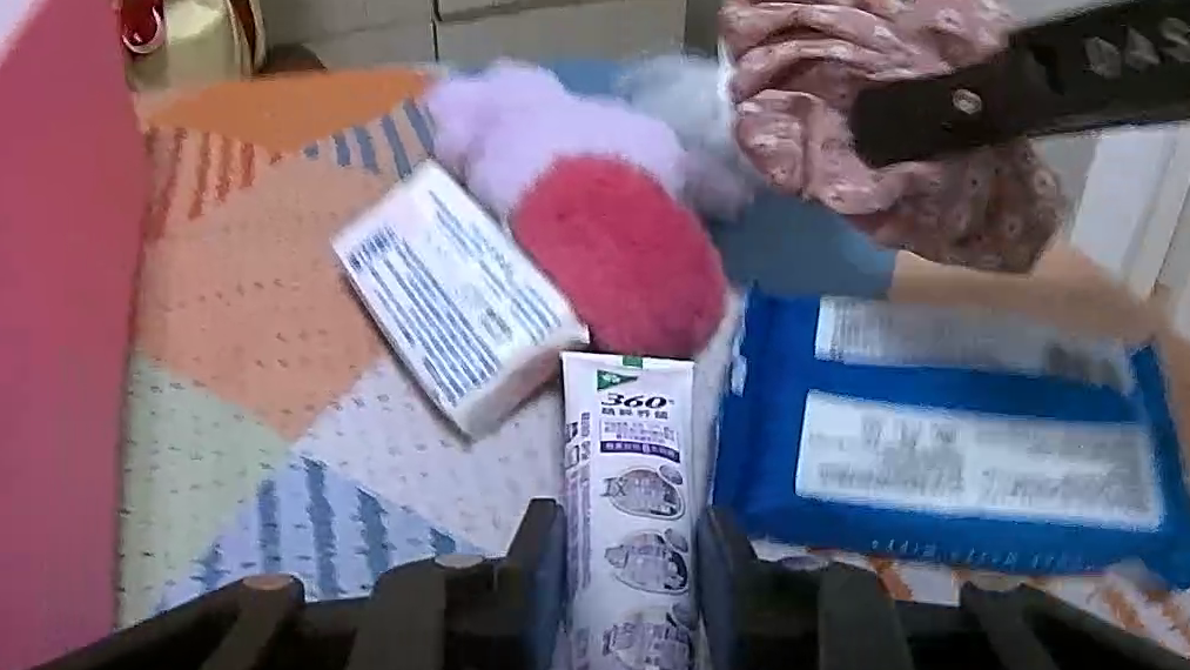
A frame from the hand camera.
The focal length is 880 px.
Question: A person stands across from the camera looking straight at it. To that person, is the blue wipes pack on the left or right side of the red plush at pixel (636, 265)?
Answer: Left

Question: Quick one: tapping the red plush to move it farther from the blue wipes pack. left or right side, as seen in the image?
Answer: Right

